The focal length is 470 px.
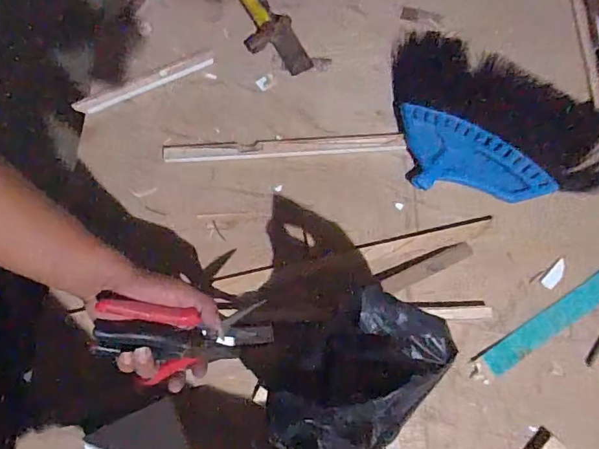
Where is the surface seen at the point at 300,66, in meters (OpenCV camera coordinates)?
(0.001, -0.242, 0.716)

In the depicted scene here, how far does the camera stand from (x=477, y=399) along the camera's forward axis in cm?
57.2

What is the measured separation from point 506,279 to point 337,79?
37.6 cm

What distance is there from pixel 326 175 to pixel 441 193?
0.532 feet

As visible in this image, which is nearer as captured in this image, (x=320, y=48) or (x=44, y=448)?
(x=44, y=448)

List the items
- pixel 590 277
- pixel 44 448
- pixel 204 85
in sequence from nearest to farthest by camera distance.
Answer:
pixel 44 448
pixel 590 277
pixel 204 85

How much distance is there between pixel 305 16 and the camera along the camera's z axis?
723 millimetres

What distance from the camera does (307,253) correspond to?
0.633 metres

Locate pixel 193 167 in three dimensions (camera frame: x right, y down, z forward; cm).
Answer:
(-14.9, -8.0, 66.3)

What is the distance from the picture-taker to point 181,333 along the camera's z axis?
0.485 meters

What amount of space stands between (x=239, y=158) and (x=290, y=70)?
0.535ft

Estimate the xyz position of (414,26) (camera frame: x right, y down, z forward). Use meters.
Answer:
(0.177, -0.307, 0.725)

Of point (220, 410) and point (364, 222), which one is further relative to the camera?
point (364, 222)

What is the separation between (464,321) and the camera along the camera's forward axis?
0.600 metres

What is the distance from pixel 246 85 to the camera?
0.707 m

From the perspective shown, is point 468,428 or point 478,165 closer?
point 468,428

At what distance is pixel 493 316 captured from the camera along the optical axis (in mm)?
602

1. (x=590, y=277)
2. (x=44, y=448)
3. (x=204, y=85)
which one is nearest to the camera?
(x=44, y=448)

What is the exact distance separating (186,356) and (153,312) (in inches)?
2.80

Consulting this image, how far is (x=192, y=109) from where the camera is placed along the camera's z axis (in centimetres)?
68.9

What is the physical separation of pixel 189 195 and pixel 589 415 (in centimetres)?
58.0

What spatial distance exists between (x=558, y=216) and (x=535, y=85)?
0.211 meters

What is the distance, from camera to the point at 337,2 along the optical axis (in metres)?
0.721
